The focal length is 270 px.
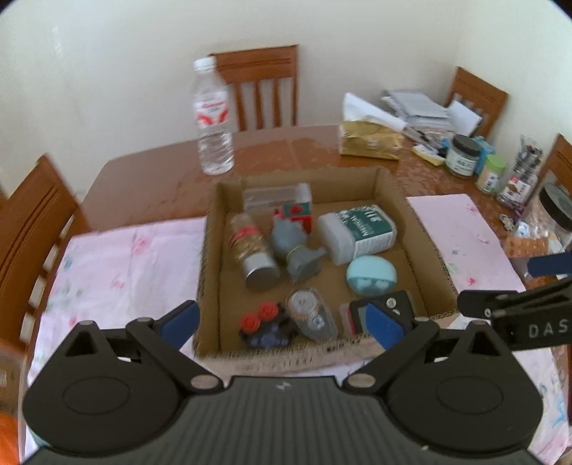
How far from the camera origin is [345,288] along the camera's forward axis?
29.9 cm

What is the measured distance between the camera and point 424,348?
7.3cm

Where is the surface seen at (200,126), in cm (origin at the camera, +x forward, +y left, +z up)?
(41.2, 14.3, 19.7)

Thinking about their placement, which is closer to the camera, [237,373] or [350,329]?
[237,373]

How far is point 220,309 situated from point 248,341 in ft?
0.207

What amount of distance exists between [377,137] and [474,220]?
248 millimetres

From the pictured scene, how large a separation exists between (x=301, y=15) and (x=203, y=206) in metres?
1.028

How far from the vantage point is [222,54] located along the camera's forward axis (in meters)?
0.890

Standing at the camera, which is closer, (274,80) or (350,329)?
(350,329)

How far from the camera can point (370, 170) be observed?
372 mm

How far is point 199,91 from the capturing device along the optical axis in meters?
0.371

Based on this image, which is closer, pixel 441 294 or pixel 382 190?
pixel 441 294

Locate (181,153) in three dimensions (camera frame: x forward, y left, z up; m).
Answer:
(0.553, 0.232, 0.198)

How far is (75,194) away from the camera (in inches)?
49.10

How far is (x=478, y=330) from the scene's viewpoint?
0.074 meters

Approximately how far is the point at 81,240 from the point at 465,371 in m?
0.526

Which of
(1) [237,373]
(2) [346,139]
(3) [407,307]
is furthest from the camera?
(2) [346,139]

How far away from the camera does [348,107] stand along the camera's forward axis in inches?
18.54

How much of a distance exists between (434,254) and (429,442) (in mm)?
261

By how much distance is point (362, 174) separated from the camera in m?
0.373

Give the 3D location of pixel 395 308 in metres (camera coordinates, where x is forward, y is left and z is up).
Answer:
(0.258, -0.119, -0.072)

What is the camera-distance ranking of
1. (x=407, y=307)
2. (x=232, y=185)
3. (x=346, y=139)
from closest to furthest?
(x=407, y=307) < (x=232, y=185) < (x=346, y=139)

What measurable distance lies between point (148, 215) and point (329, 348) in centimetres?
37.2
